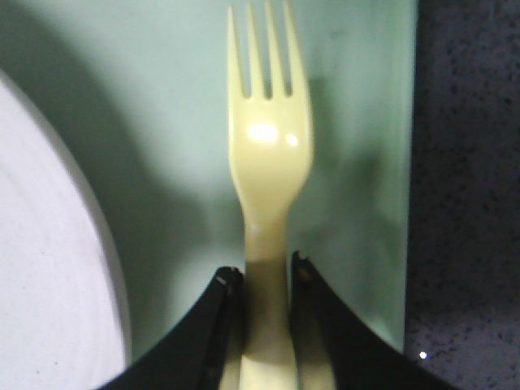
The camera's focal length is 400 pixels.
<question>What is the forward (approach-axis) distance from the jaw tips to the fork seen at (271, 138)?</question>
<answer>0.012m.</answer>
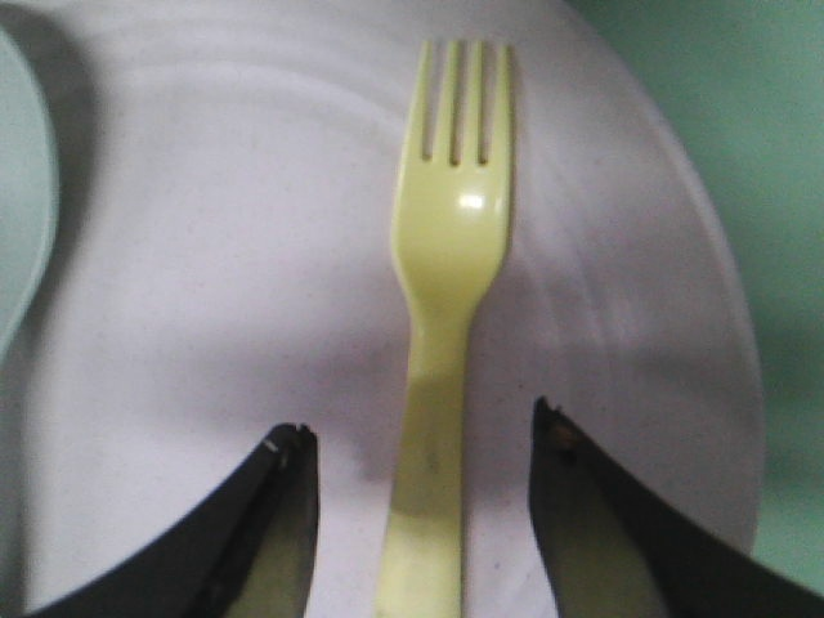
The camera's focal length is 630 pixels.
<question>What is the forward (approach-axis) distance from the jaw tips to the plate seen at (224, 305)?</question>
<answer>0.039m.</answer>
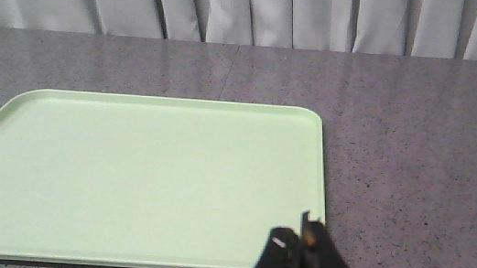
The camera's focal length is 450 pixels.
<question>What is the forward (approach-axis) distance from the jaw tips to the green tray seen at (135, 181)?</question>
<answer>0.304m.</answer>
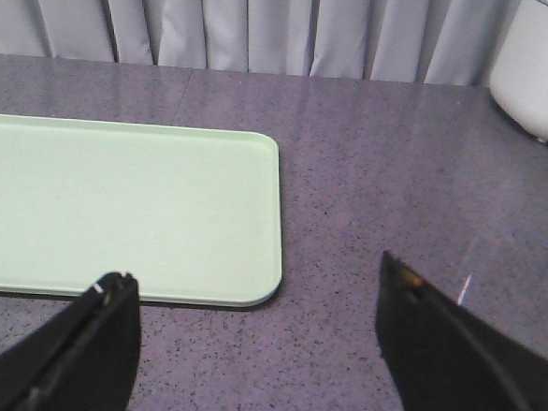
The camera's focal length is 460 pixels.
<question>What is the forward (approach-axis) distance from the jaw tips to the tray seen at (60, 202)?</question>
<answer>0.311m.</answer>
